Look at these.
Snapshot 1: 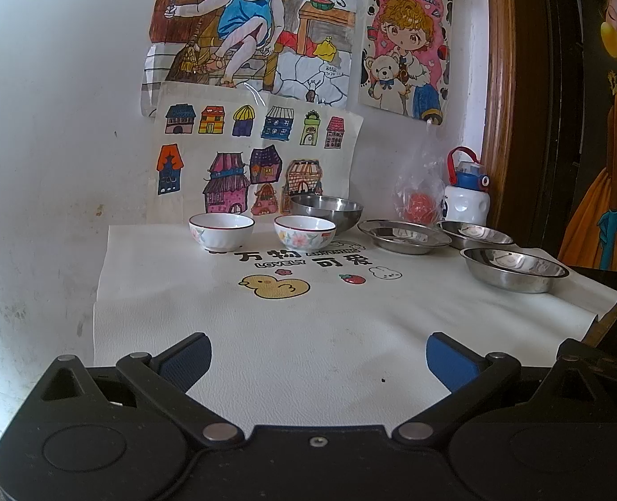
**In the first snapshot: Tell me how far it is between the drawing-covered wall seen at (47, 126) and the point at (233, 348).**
46.3 centimetres.

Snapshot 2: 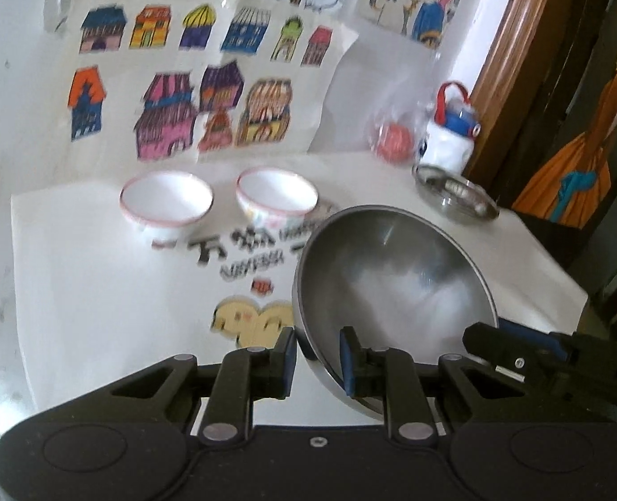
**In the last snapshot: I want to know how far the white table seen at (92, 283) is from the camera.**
23.1 centimetres.

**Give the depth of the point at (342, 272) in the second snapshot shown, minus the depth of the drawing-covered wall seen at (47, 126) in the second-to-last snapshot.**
-19.0 centimetres.

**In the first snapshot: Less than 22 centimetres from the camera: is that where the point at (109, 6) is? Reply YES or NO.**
NO.

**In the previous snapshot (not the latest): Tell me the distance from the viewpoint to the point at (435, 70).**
66.4 centimetres.

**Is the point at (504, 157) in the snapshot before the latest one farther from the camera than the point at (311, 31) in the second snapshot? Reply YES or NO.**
YES.

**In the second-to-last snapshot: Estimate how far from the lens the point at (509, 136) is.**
64.7 centimetres.

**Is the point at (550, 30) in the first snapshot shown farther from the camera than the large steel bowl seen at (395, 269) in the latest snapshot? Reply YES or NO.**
YES.

